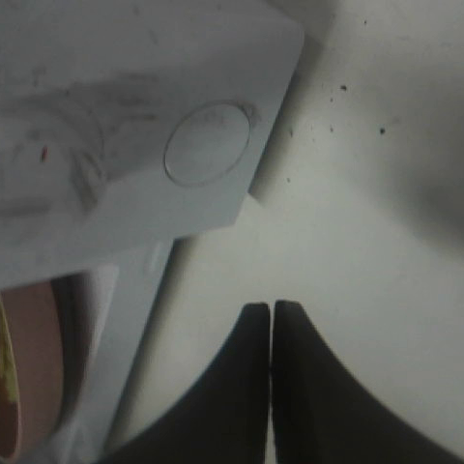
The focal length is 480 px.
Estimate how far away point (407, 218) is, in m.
0.169
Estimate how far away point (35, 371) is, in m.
0.261
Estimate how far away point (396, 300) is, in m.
0.178
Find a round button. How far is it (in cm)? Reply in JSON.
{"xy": [208, 142], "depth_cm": 16.8}
